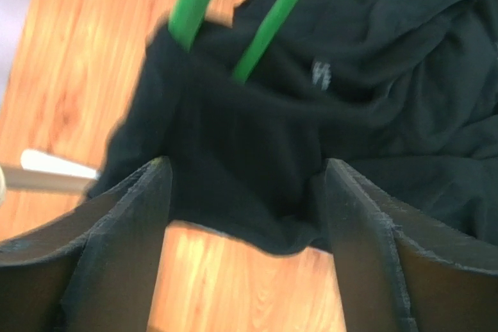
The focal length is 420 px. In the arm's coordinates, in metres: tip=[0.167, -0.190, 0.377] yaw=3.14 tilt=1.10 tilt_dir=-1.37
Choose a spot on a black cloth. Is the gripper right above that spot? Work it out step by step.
Black cloth: at (371, 90)
Spot straight below the gripper: (368, 187)
Error right in the image ≈ 0.026 m
Error up in the image ≈ 0.072 m
Image right, in the arm's axes = (cos(yaw), sin(yaw)) = (cos(3.14), sin(3.14)) = (-1.000, 0.002)
Image up, in the arm's axes = (-sin(yaw), cos(yaw)) = (-0.002, -1.000)
Move = error right × image right + error up × image up = 0.026 × (-1.000, 0.002) + 0.072 × (-0.002, -1.000) = (-0.026, -0.072) m
New position = tip + move = (0.167, -0.190) + (-0.026, -0.072) = (0.141, -0.262) m
Distance to move = √((-0.026)² + (-0.072)²) = 0.077 m
Lined up (within 0.02 m)? 0.077 ≥ 0.02, so no
